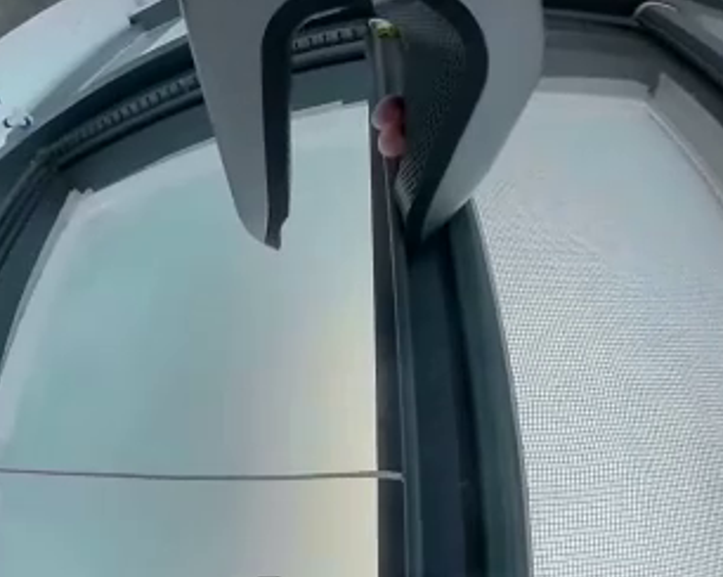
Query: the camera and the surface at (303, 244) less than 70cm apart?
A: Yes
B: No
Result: A
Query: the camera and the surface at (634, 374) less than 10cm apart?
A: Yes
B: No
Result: B
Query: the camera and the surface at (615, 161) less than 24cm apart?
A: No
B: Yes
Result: A
